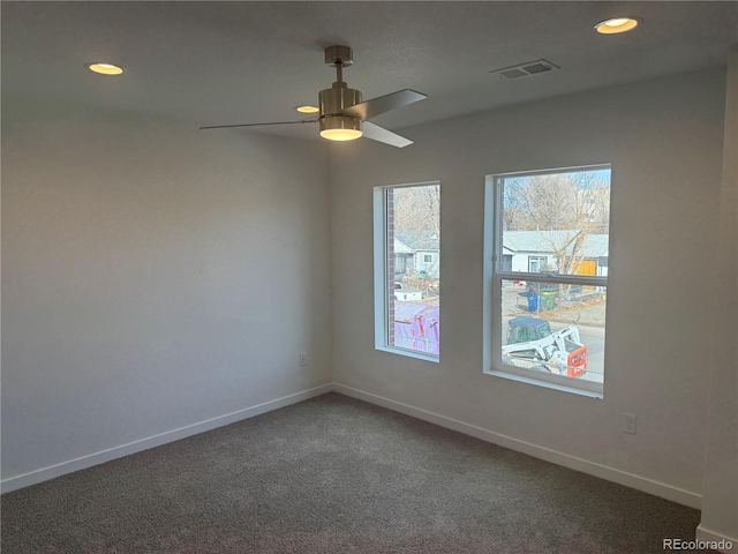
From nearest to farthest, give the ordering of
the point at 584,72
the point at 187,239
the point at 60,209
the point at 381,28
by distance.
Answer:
1. the point at 381,28
2. the point at 584,72
3. the point at 60,209
4. the point at 187,239

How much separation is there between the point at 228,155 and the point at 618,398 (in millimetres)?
3255

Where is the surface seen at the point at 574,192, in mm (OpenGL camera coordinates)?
(1342, 553, -3279)

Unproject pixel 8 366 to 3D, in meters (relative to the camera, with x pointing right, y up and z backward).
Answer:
(-2.17, -0.54, -3.02)

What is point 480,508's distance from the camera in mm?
2812

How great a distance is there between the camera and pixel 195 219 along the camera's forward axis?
381cm

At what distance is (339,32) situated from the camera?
6.89 ft

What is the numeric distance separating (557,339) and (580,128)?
1390 mm

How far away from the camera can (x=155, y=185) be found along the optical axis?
358 cm

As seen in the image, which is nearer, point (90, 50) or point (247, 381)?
point (90, 50)

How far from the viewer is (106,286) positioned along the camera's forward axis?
3.39m

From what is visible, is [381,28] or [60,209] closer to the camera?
[381,28]

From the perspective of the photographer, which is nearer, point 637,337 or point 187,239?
point 637,337

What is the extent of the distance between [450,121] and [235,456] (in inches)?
112

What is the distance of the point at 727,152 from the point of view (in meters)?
2.30

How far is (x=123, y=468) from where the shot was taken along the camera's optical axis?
335 centimetres

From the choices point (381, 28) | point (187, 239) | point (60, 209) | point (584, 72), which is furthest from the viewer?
point (187, 239)

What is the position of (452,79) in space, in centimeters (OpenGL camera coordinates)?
(46, 109, -276)

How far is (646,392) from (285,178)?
3.14m

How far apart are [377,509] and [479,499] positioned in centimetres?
59

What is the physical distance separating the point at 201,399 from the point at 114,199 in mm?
1632

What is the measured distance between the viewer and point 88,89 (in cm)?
289

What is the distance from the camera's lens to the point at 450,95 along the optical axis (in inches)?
122
